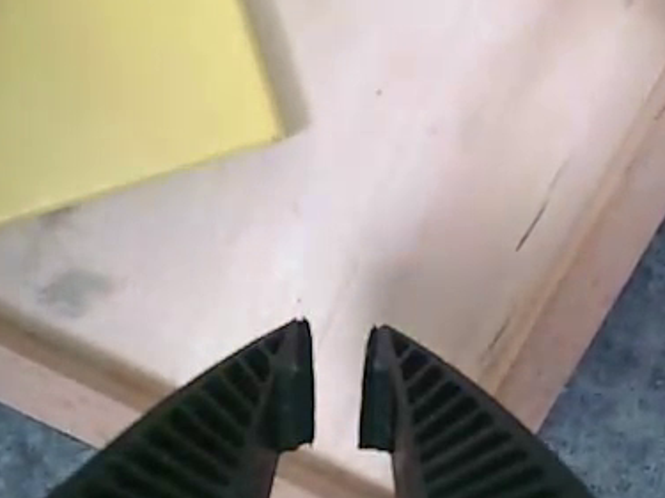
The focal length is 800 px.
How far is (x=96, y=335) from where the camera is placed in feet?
0.483

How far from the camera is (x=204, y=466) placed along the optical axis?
93 mm

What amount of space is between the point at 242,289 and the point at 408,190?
0.114 ft

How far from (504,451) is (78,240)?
0.283ft

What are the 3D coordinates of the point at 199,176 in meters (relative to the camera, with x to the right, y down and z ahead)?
(-0.023, -0.013, 0.140)

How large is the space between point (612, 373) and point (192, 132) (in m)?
0.086

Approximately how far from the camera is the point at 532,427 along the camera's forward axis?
0.140 metres

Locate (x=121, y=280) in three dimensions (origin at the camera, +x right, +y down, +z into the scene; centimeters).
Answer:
(-3.7, 0.6, 14.5)

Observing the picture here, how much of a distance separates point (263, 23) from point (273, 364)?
0.191 feet

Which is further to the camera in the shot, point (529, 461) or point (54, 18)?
point (54, 18)

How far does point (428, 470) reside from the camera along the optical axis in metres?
0.091

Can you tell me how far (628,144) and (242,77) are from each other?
66mm

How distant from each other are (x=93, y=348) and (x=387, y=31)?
0.077m

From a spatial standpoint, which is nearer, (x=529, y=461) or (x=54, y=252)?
(x=529, y=461)

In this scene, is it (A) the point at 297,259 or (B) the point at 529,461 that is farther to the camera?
(A) the point at 297,259

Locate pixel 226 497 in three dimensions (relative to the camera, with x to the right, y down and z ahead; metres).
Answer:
(-0.011, 0.027, 0.089)

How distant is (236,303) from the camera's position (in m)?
0.145

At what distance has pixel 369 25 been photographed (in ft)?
0.437

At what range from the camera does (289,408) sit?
0.109m

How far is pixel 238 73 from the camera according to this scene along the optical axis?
0.423ft

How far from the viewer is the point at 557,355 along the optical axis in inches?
5.38
